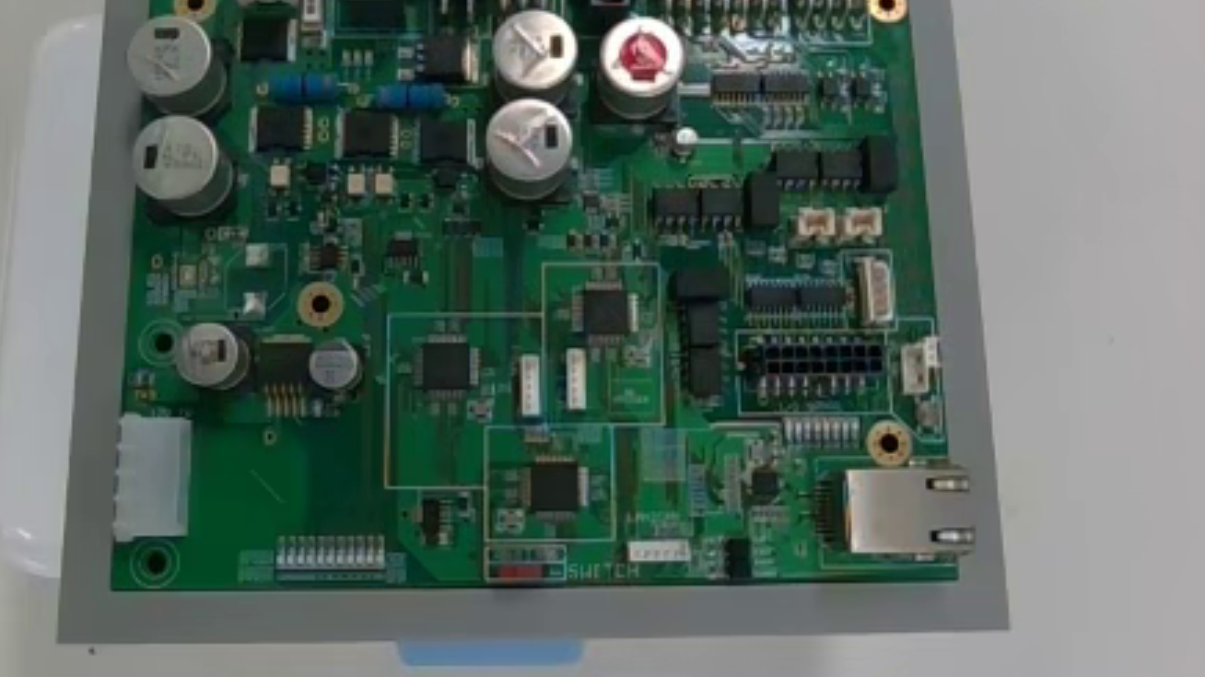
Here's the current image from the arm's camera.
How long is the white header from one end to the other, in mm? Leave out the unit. 23
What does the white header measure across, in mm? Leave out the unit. 13
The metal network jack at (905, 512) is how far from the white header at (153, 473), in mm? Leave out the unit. 145
